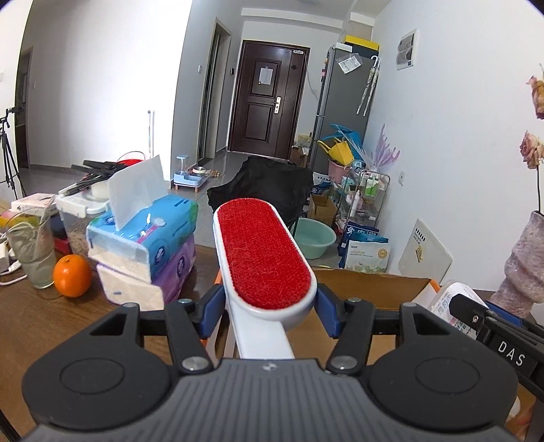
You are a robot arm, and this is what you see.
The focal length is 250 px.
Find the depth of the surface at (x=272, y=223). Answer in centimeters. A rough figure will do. Close to 18 cm.
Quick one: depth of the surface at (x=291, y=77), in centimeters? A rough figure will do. I'd estimate 383 cm.
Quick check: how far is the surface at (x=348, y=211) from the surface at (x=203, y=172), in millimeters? It comes to 1737 mm.
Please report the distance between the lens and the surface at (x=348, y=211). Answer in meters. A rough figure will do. 1.93 m.
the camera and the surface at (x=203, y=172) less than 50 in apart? nope
